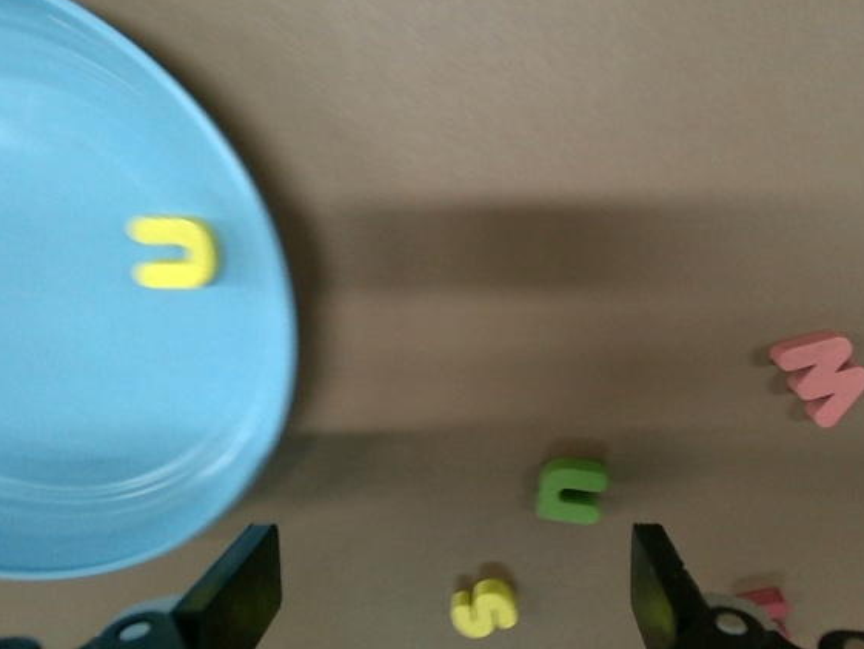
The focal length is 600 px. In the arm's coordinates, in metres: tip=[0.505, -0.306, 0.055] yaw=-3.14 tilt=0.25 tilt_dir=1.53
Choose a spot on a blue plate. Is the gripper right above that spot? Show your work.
Blue plate: pixel (145, 396)
Going straight down, the gripper lands at: (467, 426)
Offset right in the image ~ -0.114 m
Offset up in the image ~ 0.017 m
Image right, in the arm's axes = (cos(yaw), sin(yaw)) = (cos(-3.14), sin(-3.14)) = (-1.000, -0.002)
Image up, in the arm's axes = (-sin(yaw), cos(yaw)) = (0.002, -1.000)
Move = offset right * image right + offset up * image up = -0.114 * (-1.000, -0.002) + 0.017 * (0.002, -1.000) = (0.114, -0.017) m
Target = tip + move = (0.505, -0.306) + (0.114, -0.017) = (0.619, -0.323) m
Distance to move = sqrt(0.114**2 + (-0.017)**2) = 0.115 m
Lined up (within 0.02 m)? 0.115 >= 0.02, so no
